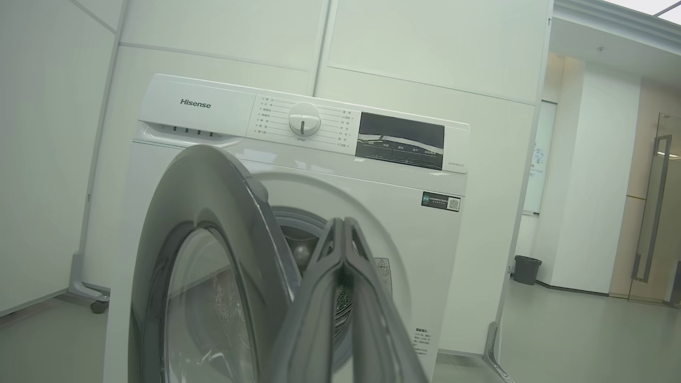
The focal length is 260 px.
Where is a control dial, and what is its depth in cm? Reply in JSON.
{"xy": [304, 115], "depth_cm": 44.9}
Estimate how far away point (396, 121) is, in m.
0.468
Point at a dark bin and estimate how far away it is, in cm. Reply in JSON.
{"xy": [525, 272], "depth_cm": 300.2}
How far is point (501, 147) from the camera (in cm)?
108.0
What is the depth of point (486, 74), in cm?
105.5
